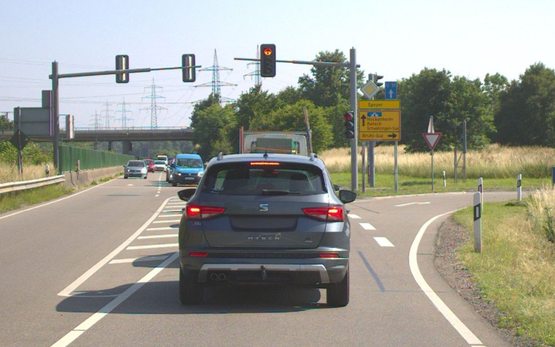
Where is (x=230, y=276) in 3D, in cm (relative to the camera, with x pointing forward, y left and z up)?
(1602, 47, -103)

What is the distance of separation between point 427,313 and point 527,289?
305cm

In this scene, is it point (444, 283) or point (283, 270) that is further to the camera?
point (444, 283)

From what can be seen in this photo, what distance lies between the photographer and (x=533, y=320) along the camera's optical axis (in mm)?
15347

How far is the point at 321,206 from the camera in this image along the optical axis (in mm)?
15965

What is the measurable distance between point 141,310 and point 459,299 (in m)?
3.87

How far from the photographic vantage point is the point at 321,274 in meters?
15.9

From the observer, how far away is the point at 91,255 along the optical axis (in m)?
24.9

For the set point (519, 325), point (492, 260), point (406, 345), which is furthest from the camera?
point (492, 260)

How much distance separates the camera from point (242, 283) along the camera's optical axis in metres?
16.3

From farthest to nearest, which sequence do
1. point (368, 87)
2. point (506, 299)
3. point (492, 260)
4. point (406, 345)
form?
point (368, 87) → point (492, 260) → point (506, 299) → point (406, 345)

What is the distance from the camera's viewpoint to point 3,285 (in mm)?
18993

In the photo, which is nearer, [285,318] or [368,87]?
[285,318]

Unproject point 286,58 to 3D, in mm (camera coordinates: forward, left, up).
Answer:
(67219, -400, 4828)

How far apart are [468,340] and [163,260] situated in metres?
10.8

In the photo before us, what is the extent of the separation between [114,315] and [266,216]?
1.80 meters

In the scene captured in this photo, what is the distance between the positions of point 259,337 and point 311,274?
94.9 inches

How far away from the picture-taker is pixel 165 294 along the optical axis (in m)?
17.9

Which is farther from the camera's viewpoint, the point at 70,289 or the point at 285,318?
the point at 70,289

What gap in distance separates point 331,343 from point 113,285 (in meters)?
6.32

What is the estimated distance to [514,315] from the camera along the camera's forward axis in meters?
16.3

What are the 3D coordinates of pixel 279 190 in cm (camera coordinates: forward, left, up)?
(1587, -2, -17)

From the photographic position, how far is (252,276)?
16.0m
